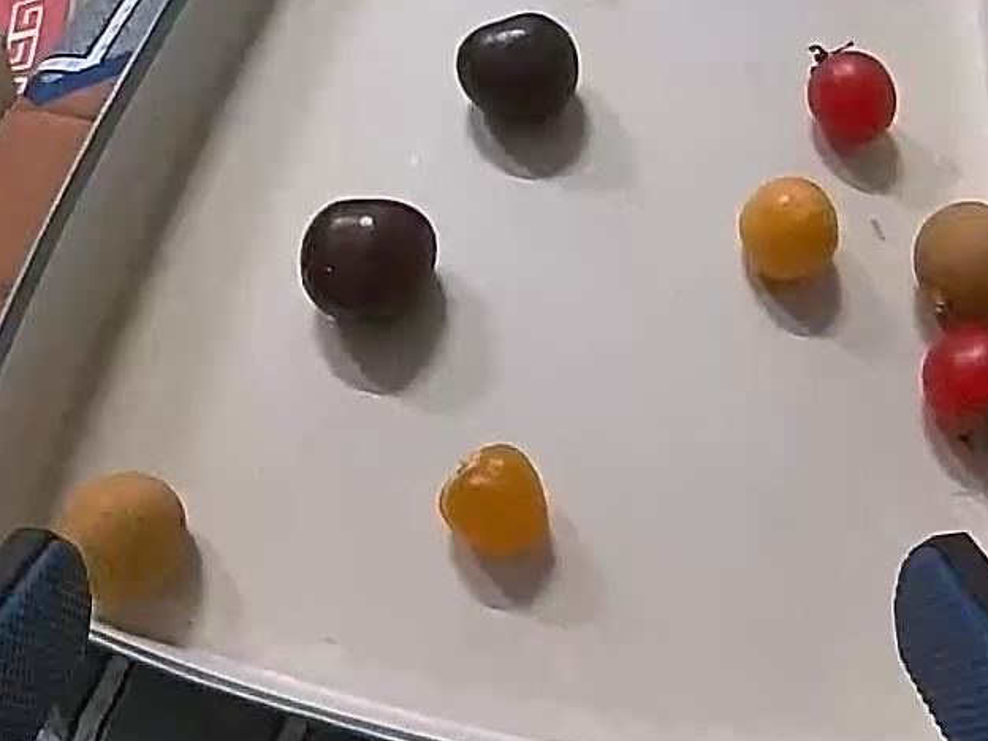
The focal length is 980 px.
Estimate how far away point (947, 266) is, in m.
0.193
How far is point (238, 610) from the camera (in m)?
0.181
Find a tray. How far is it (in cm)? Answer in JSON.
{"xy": [738, 458], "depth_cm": 19.3}
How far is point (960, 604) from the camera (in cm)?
9.0
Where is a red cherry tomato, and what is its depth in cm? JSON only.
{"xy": [976, 372], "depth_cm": 18.0}
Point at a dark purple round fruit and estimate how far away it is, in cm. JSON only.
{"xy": [369, 250], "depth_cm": 19.6}
